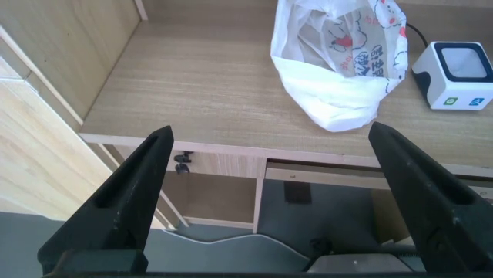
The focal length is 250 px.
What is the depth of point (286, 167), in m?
0.498
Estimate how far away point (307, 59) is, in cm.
50.7
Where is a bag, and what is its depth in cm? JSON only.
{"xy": [340, 43], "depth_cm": 54.8}
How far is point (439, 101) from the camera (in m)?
0.437
